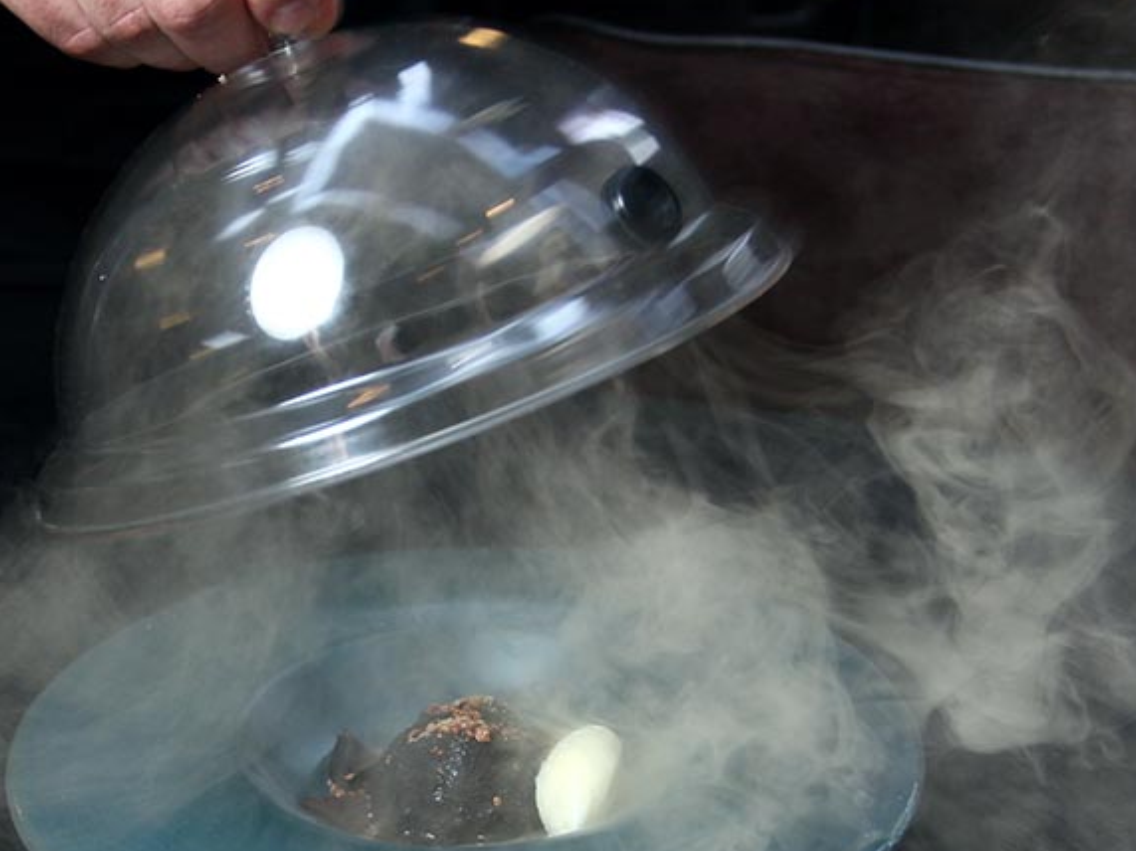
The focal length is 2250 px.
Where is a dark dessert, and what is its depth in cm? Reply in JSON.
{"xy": [438, 780], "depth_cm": 62.6}
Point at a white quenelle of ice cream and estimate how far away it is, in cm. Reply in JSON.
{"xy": [577, 778], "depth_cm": 62.5}
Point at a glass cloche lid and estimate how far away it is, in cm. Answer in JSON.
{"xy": [377, 269], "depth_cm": 56.7}
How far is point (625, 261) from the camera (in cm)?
57.7
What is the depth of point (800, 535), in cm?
80.0
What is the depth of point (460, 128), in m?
0.589
